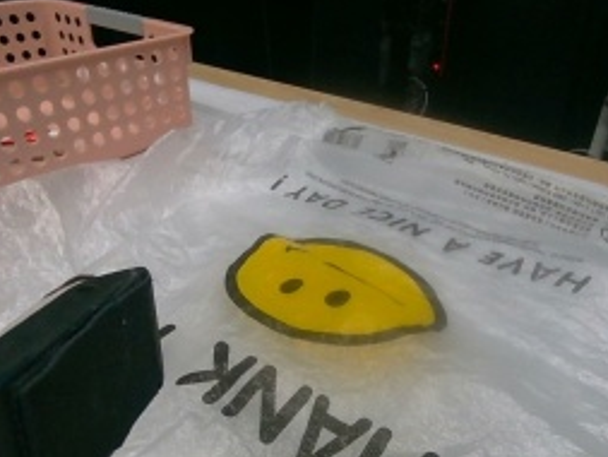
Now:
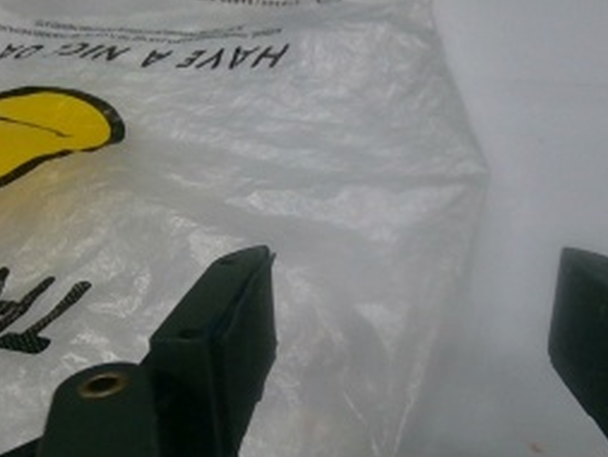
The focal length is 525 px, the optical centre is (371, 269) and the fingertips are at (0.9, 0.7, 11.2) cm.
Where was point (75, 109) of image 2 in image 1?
[397, 277]
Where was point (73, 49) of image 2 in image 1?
[380, 215]
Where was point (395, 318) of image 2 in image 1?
out of view
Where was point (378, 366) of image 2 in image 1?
out of view
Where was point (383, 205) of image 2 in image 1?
out of view
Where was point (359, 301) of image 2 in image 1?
out of view
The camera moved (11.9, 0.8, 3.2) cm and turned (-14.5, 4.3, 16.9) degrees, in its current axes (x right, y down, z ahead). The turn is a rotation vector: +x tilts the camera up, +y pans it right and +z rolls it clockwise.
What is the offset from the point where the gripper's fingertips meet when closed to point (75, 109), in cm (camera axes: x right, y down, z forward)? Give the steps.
In image 1: (397, 277)
Lens distortion: small
Corrected for the turn = (397, 277) rotated by (14.5, -4.3, -16.9) degrees = (339, 141)
Parallax in x = 339 - 75 = 264 px
Pixels from centre = 339 - 371 = -32 px
Depth = (focal length · move right - pixels from centre · move ahead) / parallax = (525 · 11.9 - (-32) · 3.2) / 264 = (6247.5 - (-102.4)) / 264 = 6349.9 / 264 = 24.1 cm
Right of the camera = (x - centre x) · depth / focal length = (75 - 371) · 24.1 / 525 = -13.6 cm
Down from the camera = (y - centre y) · depth / focal length = (109 - 269) · 24.1 / 525 = -7.3 cm
From the fingertips = (right, down, depth) - fingertips = (-13.6, -7.3, 24.1) - (0.9, 0.7, 11.2) = (-14.5, -8.0, 12.9) cm
Is that point where the fingertips would close? no
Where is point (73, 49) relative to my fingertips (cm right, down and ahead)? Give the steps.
In image 1: (380, 215)
Lens distortion: small
Corrected for the turn = (380, 215) rotated by (14.5, -4.3, -16.9) degrees = (303, 81)
Parallax in x = 303 - 73 = 230 px
Pixels from centre = 303 - 371 = -68 px
Depth = (focal length · move right - pixels from centre · move ahead) / parallax = (525 · 11.9 - (-68) · 3.2) / 230 = (6247.5 - (-217.6)) / 230 = 6465.1 / 230 = 28.1 cm
Right of the camera ≈ -16.2 cm
Down from the camera ≈ -11.9 cm
From the fingertips = (right, down, depth) - fingertips = (-16.2, -11.9, 28.1) - (0.9, 0.7, 11.2) = (-17.1, -12.6, 16.9) cm
Is that point where the fingertips would close? no
